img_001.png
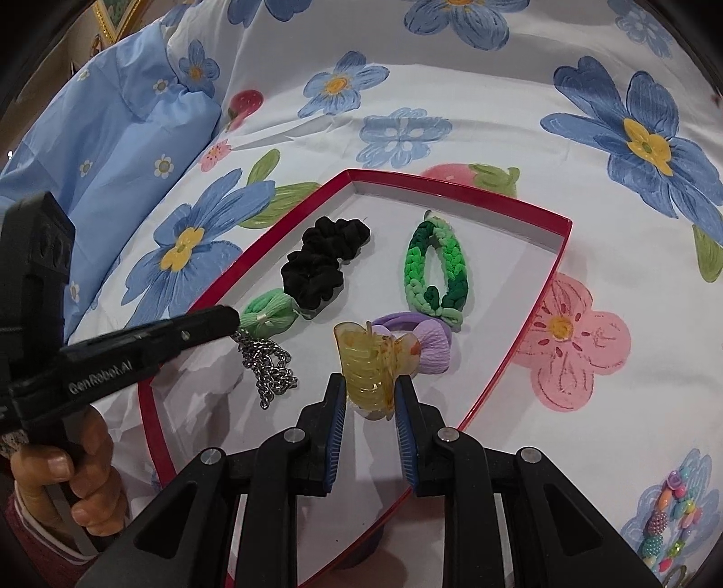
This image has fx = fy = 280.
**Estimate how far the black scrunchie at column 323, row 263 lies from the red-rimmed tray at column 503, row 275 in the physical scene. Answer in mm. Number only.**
122

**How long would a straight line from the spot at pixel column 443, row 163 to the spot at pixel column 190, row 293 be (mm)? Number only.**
279

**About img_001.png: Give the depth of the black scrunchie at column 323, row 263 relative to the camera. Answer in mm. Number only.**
195

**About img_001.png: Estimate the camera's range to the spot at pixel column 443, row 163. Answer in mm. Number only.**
225

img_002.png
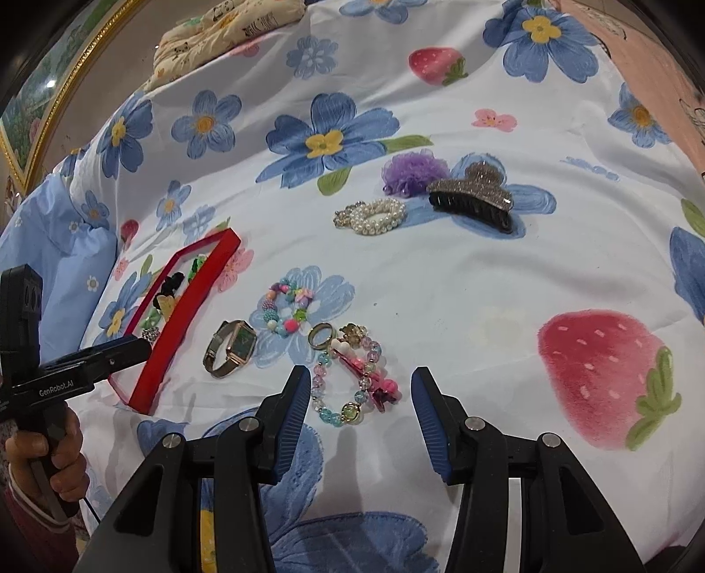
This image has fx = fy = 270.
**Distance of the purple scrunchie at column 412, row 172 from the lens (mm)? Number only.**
271

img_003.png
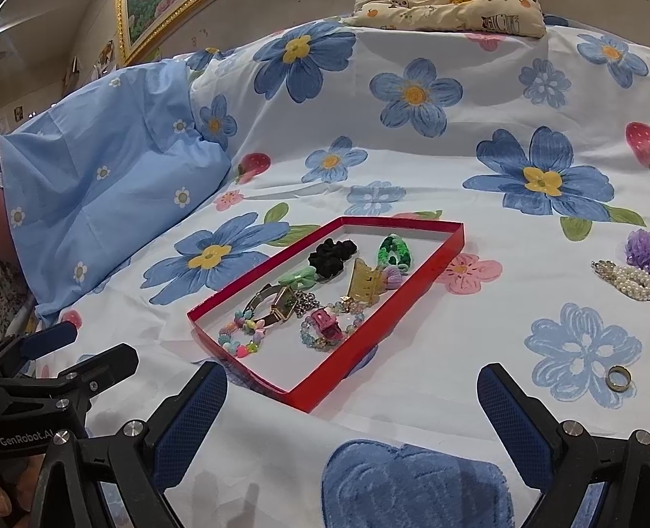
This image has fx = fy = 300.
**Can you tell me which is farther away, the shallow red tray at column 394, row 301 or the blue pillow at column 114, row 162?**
blue pillow

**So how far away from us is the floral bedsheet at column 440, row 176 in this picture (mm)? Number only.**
508

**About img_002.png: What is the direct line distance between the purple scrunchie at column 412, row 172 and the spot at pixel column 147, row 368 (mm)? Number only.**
377

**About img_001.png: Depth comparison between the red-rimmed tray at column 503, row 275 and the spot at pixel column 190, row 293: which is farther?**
spot at pixel column 190, row 293

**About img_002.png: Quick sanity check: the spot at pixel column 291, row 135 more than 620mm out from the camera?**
No.

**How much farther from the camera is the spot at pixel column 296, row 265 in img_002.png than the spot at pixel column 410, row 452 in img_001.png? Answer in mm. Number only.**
205

